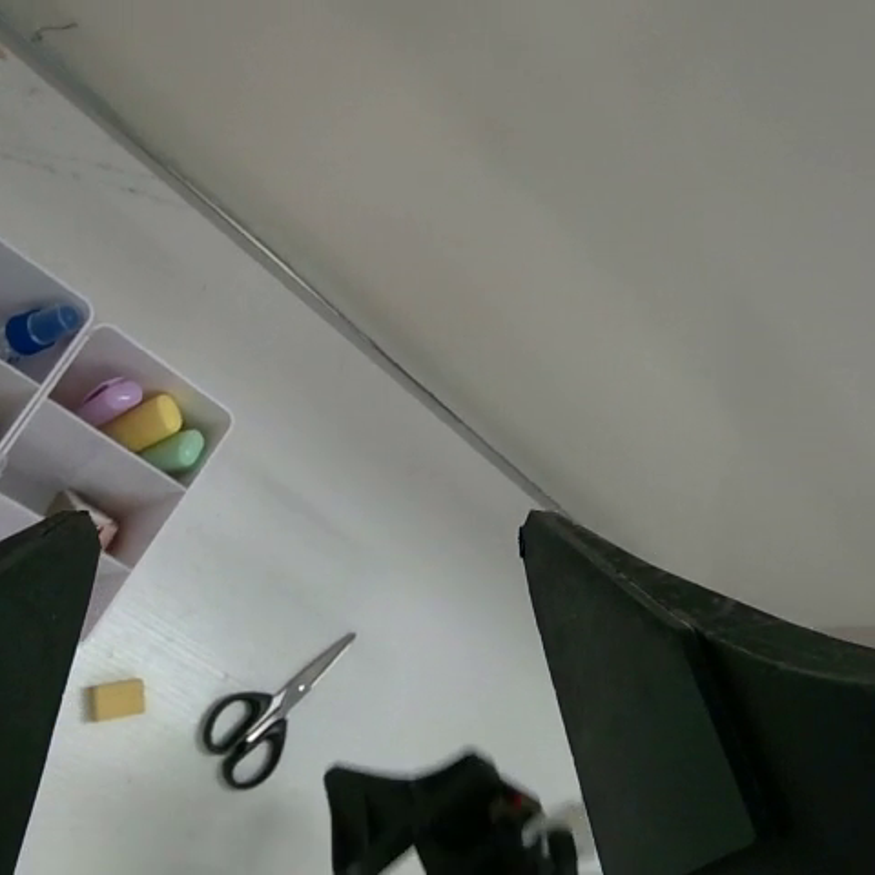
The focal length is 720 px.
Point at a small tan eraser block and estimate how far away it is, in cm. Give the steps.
Pixel: (110, 700)
Opposite edges: (91, 704), (143, 695)
Apparent span = sqrt((143 - 91)^2 + (704 - 695)^2) = 53 px
True span ≈ 3.3 cm
Distance = focal length * true span / apparent span = 720 * 3.3 / 53 = 44.8 cm
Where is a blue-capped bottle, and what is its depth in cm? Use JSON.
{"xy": [13, 338], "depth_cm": 38.8}
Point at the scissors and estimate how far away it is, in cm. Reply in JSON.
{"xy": [261, 728], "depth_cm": 51.7}
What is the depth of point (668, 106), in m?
0.456
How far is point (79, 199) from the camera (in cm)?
55.0
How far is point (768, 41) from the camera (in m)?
0.410
